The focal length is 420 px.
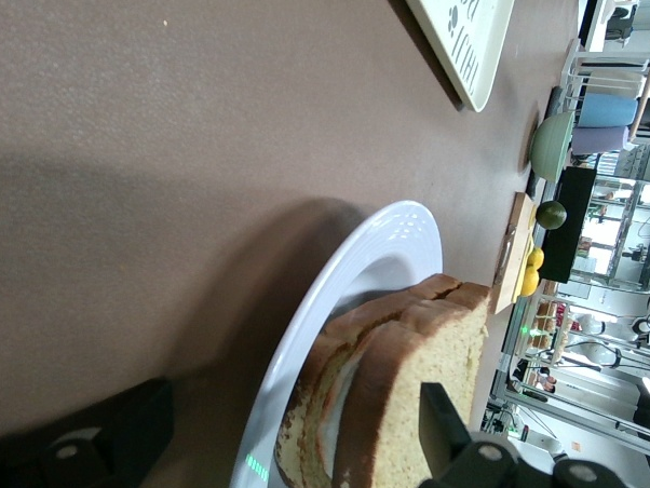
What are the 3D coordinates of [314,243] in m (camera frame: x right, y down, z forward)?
(-0.005, 0.000, 0.211)

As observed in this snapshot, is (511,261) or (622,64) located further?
(622,64)

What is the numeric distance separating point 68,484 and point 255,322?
0.10 meters

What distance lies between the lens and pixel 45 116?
9.5 centimetres

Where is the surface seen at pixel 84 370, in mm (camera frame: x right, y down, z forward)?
(-69, 36, 118)

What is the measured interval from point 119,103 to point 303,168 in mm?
91

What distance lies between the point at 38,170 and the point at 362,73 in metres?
0.16

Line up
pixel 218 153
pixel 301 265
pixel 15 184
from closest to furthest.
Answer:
pixel 15 184 → pixel 218 153 → pixel 301 265

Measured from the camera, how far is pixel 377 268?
23.9cm

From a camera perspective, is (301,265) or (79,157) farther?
(301,265)

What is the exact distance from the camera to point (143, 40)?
0.363 ft

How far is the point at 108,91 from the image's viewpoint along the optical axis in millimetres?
106

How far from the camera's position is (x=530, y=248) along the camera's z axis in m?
1.04

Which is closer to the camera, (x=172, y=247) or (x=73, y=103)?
(x=73, y=103)

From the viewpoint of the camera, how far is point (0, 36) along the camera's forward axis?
0.09 metres

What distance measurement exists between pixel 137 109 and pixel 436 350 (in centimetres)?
16.1

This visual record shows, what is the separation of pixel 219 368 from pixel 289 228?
67 mm

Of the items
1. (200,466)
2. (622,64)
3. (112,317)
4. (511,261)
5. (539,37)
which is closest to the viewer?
(112,317)

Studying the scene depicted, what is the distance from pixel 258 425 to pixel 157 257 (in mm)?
64

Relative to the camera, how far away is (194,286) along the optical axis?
0.15 m

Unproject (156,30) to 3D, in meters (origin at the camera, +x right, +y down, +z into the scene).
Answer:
(-0.046, -0.058, 0.113)

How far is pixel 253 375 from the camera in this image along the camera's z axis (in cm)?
19.1

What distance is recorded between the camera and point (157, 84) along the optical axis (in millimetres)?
117
